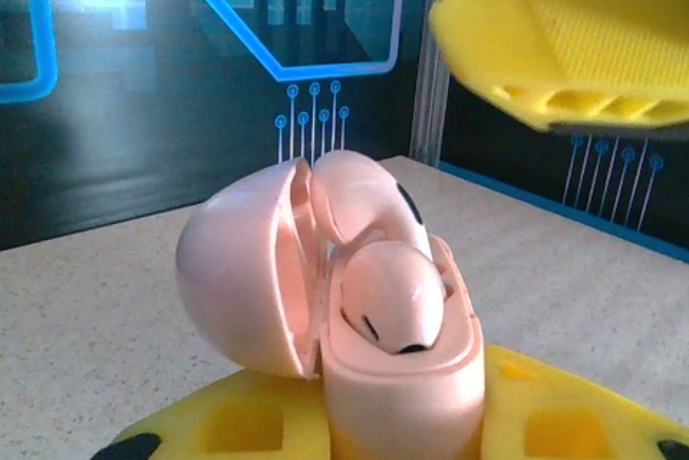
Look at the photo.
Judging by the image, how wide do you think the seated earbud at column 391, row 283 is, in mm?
13 mm, roughly.
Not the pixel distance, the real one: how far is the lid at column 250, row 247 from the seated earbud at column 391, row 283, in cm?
roughly 1.7 cm
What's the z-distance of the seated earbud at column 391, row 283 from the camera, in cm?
About 6.7 cm from the camera.
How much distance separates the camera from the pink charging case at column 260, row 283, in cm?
It's about 6.0 cm away.
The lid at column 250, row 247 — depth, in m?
The depth is 0.062 m.
